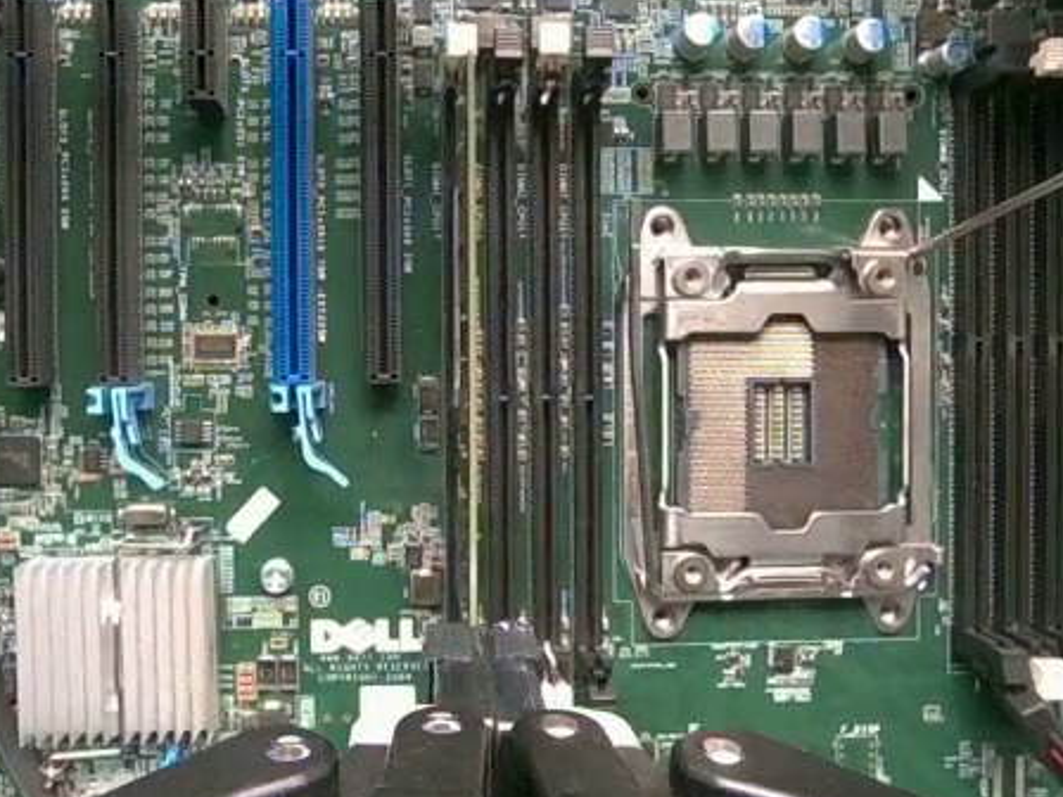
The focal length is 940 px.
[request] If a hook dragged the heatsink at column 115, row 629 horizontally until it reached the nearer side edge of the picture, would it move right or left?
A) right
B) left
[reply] B)
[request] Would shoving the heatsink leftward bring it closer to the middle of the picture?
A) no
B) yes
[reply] A)
